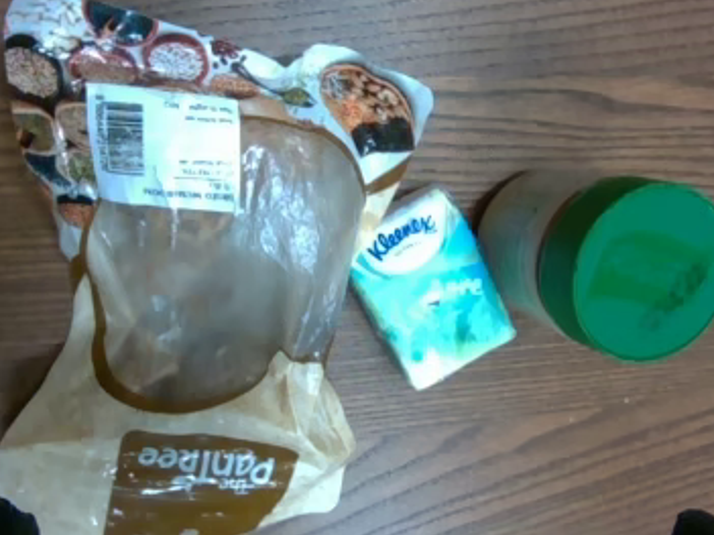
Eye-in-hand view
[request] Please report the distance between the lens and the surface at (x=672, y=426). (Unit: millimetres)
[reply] 358 millimetres
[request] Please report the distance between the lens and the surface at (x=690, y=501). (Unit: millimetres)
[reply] 372 millimetres
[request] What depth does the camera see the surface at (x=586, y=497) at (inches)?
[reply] 13.9 inches
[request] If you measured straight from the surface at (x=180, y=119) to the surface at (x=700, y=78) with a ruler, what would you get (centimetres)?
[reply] 24.8 centimetres
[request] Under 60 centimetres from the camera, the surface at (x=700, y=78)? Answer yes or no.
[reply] yes
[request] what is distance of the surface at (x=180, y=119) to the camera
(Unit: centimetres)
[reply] 21.7 centimetres
